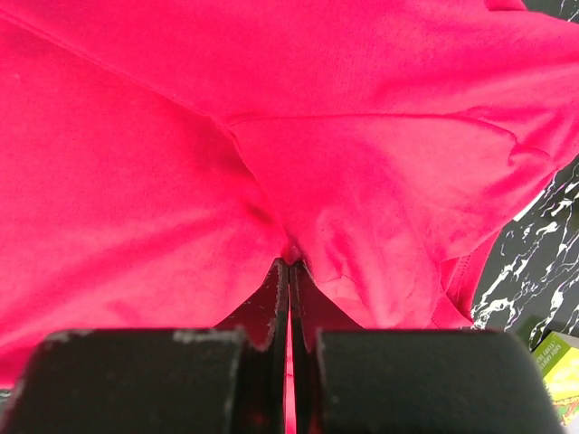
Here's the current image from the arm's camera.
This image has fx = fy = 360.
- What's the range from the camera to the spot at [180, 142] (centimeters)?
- Roughly 16.2 centimeters.
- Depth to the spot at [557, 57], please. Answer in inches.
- Roughly 7.4 inches.
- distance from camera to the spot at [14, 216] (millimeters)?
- Roughly 154 millimeters.
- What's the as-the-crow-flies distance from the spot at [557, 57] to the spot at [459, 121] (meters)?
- Roughly 0.061 meters.
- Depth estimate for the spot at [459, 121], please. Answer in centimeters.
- Roughly 19.4 centimeters.
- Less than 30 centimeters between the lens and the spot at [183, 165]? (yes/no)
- Yes.
